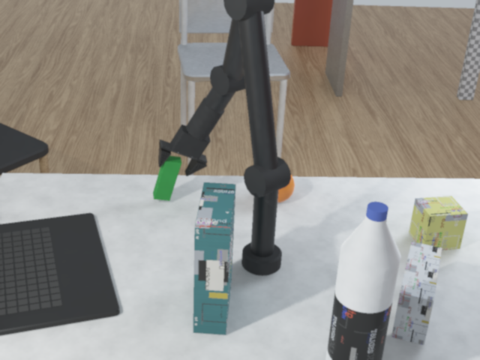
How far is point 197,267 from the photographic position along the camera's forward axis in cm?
114.7

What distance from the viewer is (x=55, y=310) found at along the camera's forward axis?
1233 millimetres

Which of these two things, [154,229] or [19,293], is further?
[154,229]

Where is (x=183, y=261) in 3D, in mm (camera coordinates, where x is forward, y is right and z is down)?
(1398, -112, 161)

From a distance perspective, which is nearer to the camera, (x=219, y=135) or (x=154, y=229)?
(x=154, y=229)

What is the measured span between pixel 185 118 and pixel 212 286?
7.271 feet

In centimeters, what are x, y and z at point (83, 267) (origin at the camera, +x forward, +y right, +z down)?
(134.6, -29.9, 16.7)

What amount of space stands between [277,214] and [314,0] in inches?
127.41

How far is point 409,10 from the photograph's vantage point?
18.417 feet

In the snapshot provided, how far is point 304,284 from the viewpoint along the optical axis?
1.348 m

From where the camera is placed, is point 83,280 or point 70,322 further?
point 83,280

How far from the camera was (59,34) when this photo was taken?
15.379 ft

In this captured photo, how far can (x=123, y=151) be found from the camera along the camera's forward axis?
10.541 ft

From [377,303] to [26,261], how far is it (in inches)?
27.24

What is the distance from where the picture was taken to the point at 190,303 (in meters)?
1.284

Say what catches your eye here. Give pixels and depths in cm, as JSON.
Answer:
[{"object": "block", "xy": [167, 178], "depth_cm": 154.1}, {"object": "laptop", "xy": [53, 274], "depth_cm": 132.2}]

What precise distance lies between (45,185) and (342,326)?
2.814ft

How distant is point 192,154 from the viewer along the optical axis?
150.6cm
